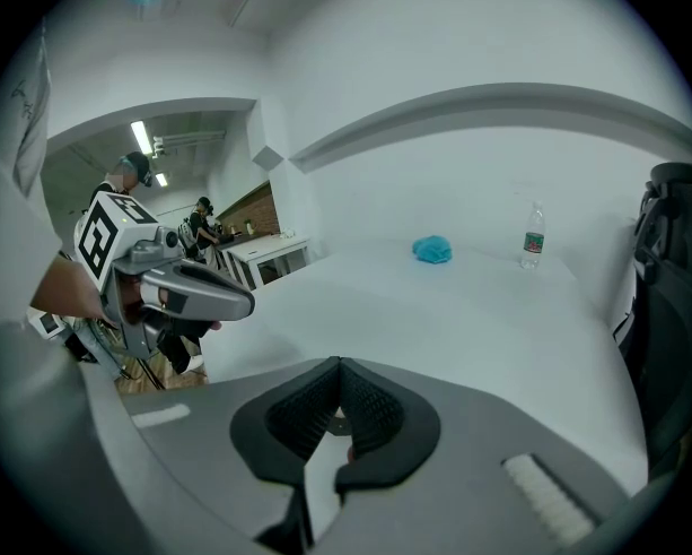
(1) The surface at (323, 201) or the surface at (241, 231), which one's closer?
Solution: the surface at (323, 201)
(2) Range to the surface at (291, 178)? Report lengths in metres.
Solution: ~1.37 metres
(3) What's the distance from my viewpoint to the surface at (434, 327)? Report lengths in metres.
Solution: ~0.31 metres
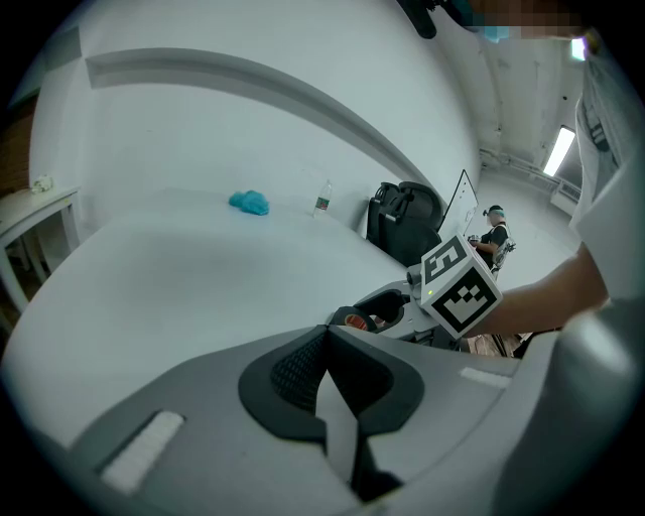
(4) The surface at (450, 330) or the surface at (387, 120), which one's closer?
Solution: the surface at (450, 330)
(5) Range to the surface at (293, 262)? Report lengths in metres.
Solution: ~0.36 metres
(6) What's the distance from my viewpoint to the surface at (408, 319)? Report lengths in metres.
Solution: ~0.16 metres
